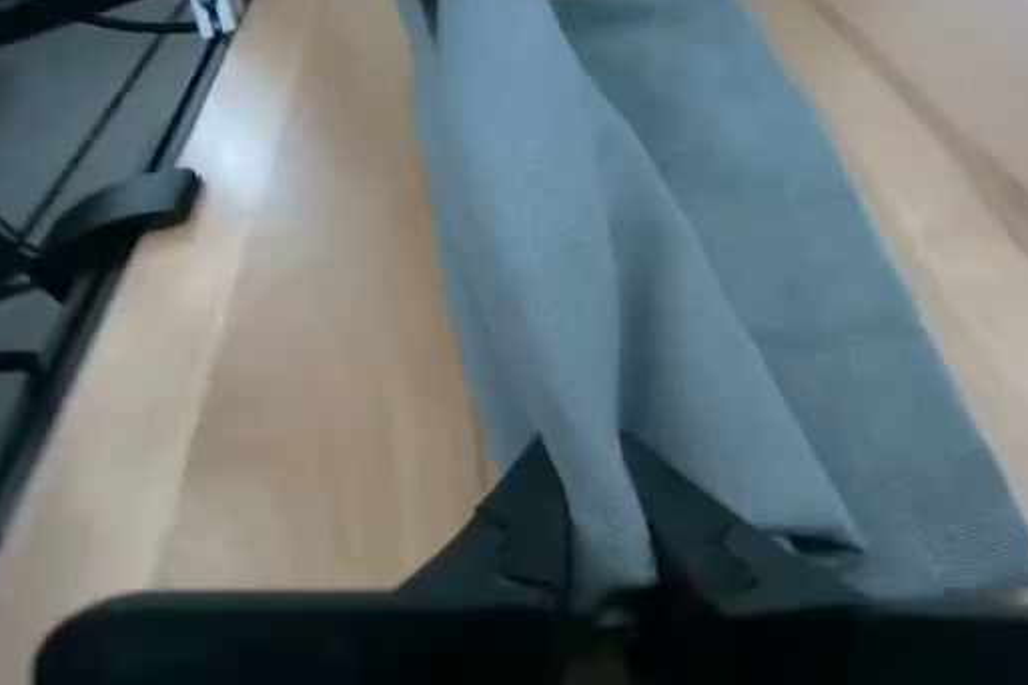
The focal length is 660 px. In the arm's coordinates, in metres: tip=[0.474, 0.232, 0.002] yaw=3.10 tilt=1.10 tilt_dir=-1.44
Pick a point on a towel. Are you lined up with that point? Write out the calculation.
Towel: pixel (588, 321)
Spot straight below the gripper: (591, 454)
Offset right in the image ≈ 0.005 m
Offset up in the image ≈ 0.014 m
Image right, in the arm's axes = (cos(yaw), sin(yaw)) = (cos(3.10), sin(3.10)) = (-0.999, 0.042)
Image up, in the arm's axes = (-sin(yaw), cos(yaw)) = (-0.042, -0.999)
Move = offset right × image right + offset up × image up = 0.005 × (-0.999, 0.042) + 0.014 × (-0.042, -0.999) = (-0.006, -0.014) m
New position = tip + move = (0.474, 0.232) + (-0.006, -0.014) = (0.468, 0.218) m
Distance to move = √((-0.006)² + (-0.014)²) = 0.015 m
Lined up (within 0.02 m)? 0.015 < 0.02, so yes
